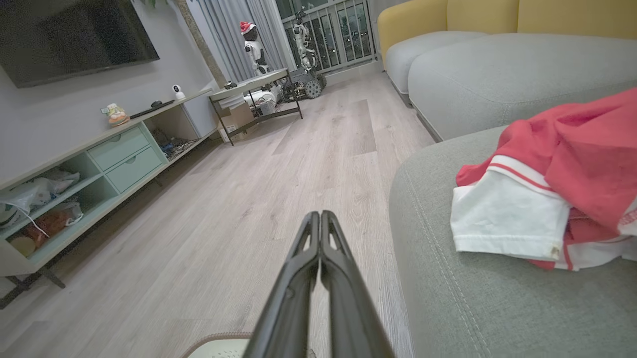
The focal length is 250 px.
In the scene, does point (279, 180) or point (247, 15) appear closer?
point (279, 180)

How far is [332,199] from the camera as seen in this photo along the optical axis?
106.4 centimetres

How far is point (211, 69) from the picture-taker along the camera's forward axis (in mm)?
2713

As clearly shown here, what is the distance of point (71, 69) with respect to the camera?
152.1 cm

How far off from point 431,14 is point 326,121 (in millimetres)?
1469

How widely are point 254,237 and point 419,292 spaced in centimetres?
81.1

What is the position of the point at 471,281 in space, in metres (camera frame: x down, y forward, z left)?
(0.102, 0.246, -0.153)

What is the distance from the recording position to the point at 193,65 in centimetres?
274.3

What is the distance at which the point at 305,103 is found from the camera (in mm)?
2960

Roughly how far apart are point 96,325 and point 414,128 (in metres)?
1.67

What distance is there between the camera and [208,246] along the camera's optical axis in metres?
1.05

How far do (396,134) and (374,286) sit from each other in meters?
0.99

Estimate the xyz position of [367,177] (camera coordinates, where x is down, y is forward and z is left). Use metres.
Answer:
(-0.007, 1.132, -0.224)

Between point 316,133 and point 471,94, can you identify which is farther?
point 316,133

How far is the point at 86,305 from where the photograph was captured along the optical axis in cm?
96.4

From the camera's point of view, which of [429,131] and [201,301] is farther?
[429,131]

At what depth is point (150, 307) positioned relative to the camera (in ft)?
2.77

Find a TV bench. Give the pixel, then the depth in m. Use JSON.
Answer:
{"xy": [94, 164], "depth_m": 1.372}

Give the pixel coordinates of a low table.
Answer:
(250, 85)
